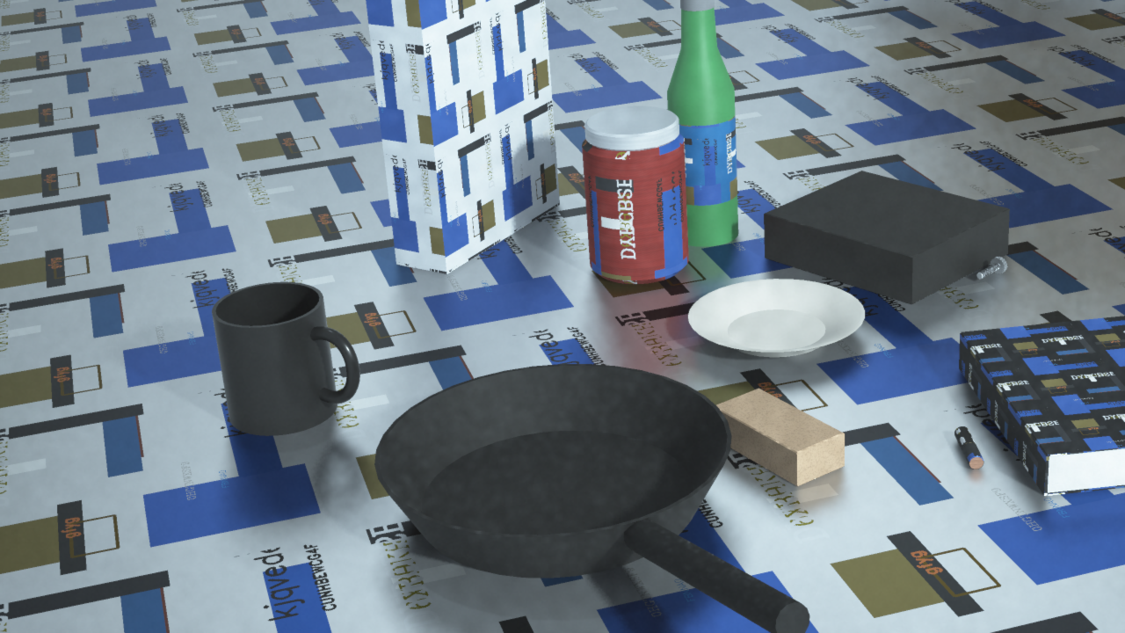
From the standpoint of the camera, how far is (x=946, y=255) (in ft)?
4.801

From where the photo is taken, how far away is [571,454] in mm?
1249

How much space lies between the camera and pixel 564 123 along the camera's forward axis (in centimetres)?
194.5

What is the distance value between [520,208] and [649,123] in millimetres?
209

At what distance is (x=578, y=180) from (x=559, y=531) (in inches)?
26.75

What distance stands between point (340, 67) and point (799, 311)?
0.955m

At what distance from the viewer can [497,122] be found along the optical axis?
1.599 metres

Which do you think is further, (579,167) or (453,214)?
(579,167)

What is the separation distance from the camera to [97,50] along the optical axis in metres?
2.366

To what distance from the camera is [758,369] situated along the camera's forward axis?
53.54 inches

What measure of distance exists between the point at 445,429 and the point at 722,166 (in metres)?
0.440

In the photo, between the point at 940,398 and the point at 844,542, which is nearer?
the point at 844,542

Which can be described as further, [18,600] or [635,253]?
[635,253]

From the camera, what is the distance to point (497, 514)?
1.180 meters

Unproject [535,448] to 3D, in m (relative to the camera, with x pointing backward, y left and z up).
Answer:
(-1.260, 0.019, -0.095)

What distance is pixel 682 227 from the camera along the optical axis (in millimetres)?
1523

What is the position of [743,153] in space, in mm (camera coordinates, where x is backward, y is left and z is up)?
(-1815, -188, 169)
